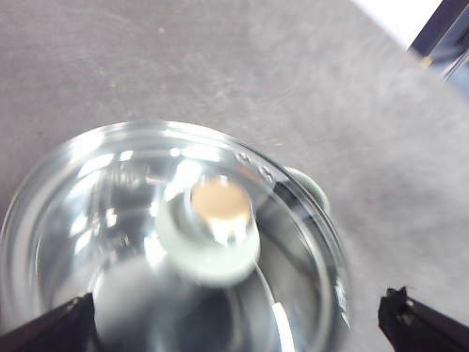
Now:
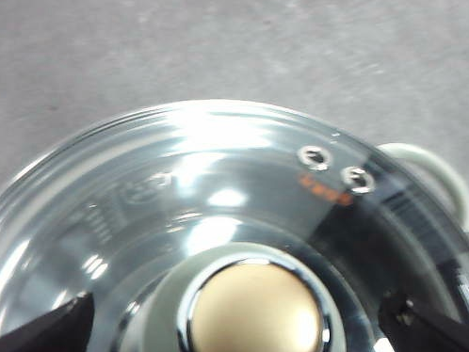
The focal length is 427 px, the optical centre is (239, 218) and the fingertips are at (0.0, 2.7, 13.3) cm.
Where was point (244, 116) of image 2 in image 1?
[200, 136]
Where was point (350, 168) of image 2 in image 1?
[262, 166]
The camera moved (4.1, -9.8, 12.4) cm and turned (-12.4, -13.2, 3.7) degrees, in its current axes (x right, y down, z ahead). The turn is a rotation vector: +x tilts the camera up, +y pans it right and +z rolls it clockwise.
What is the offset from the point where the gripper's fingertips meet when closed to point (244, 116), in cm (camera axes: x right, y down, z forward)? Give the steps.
In image 1: (200, 136)
Lens distortion: small
With the camera's turn undone = (200, 136) rotated by (12.4, 13.2, -3.7) degrees = (291, 33)
Disparity in y = 33 - 116 = -83 px
Pixels from centre = 33 - 218 = -185 px
Depth = (focal length * move down - pixels from centre * move ahead) / disparity = (427 * (-9.8) - (-185) * 12.4) / (-83) = (-4184.6 - (-2294)) / (-83) = -1890.6 / (-83) = 22.8 cm
Right of the camera = (x - centre x) * depth / focal length = (244 - 239) * 22.8 / 427 = 0.3 cm
Down from the camera = (y - centre y) * depth / focal length = (116 - 218) * 22.8 / 427 = -5.4 cm
From the fingertips = (right, down, depth) - fingertips = (0.3, -5.4, 22.8) - (0.0, 2.7, 13.3) = (0.3, -8.1, 9.5) cm
If I closed now, would that point be between the fingertips? no
